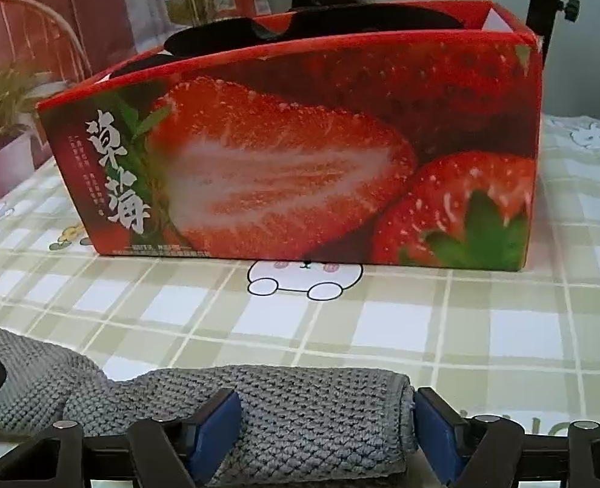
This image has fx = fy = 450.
In camera coordinates, pixel (x=195, y=123) has a depth of 24 cm.
The z-distance from the camera to pixel (x=160, y=6) is 77 cm.
The camera is separated from pixel (x=544, y=22) by 77 cm.
The range from the camera to pixel (x=332, y=20) is 25 cm.
In the depth comparison of pixel (x=514, y=360) and pixel (x=434, y=252), the closer one is pixel (x=514, y=360).
In camera coordinates, pixel (x=442, y=285) has a depth of 24 cm.
